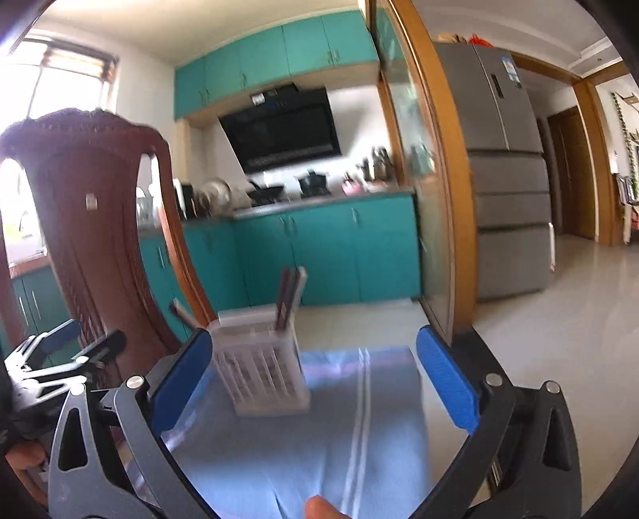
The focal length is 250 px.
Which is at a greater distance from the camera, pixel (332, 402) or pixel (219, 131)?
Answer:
pixel (219, 131)
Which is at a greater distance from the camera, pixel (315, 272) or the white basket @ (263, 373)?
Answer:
pixel (315, 272)
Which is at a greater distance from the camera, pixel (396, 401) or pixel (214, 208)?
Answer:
pixel (214, 208)
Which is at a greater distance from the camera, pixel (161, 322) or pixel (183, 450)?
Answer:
pixel (161, 322)
